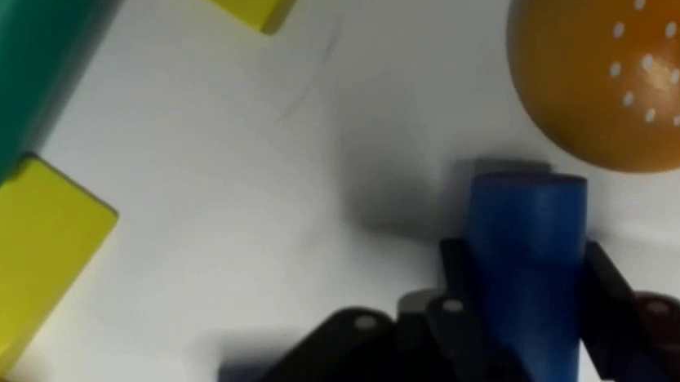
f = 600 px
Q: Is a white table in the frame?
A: Yep
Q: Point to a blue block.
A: column 530, row 233
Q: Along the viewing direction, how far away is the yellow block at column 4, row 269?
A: The distance between the lens and the yellow block at column 4, row 269 is 17.3 centimetres.
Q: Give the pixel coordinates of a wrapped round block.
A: I can't find the wrapped round block in this picture.
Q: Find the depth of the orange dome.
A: The orange dome lies at roughly 14.0 centimetres from the camera.
